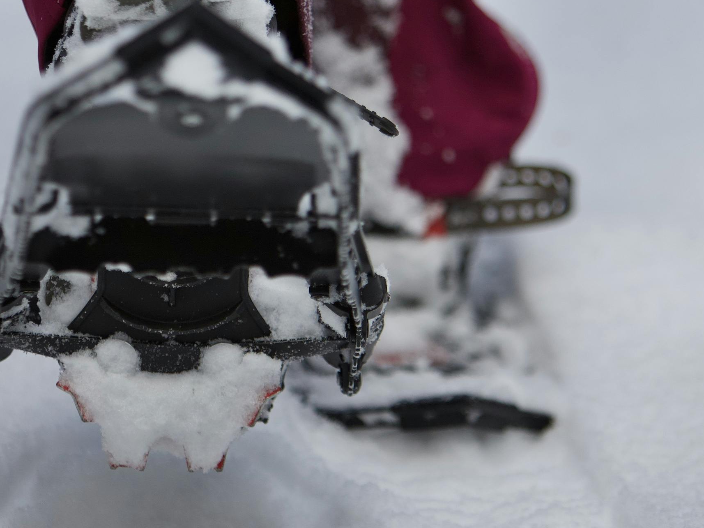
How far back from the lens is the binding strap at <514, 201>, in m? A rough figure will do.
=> Around 1.12 m.
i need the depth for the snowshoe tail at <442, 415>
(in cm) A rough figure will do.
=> Around 92 cm.
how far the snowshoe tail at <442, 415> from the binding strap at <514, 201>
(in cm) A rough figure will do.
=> Around 24 cm.
